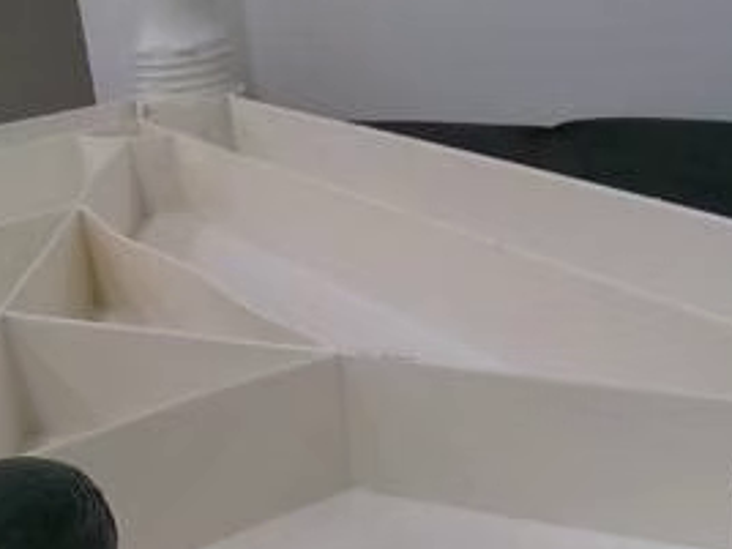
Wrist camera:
> I'm trying to figure out if point (66, 539) or point (244, 421) is closer to the camera. Which?
point (66, 539)
> How far do you reckon point (400, 391) is from point (230, 514)?
4.5 cm
> Work out how far point (230, 514) is from the camera's viewpoint.
23.1 cm
> Tell me the distance between the camera and point (400, 391).
23.5 cm
> In this photo, does point (214, 6) lie less than 100 cm from the point the shot was taken from?
yes
> What's the camera's distance to point (217, 64)?
61.6 cm
> Say the depth of point (400, 517).
23.4 cm
